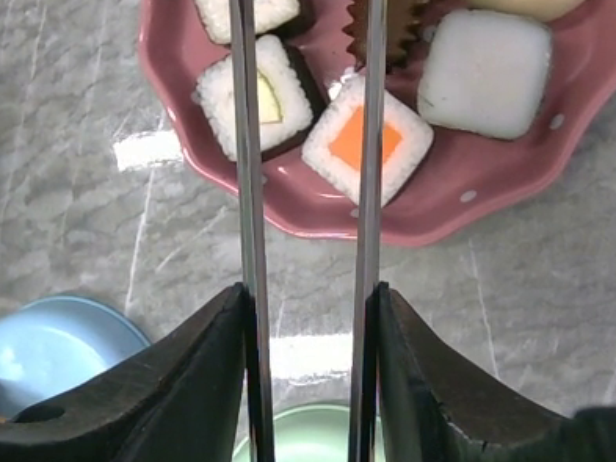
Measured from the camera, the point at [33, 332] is twenty-nine centimetres away.
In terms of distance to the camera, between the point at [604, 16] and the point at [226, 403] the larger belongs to the point at [604, 16].
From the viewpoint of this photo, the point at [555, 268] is twenty-five centimetres away.
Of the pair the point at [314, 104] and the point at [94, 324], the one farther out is the point at [94, 324].
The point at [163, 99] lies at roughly twenty-six centimetres from the camera.
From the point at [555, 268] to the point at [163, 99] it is eighteen centimetres.
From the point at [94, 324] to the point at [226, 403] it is eighteen centimetres.
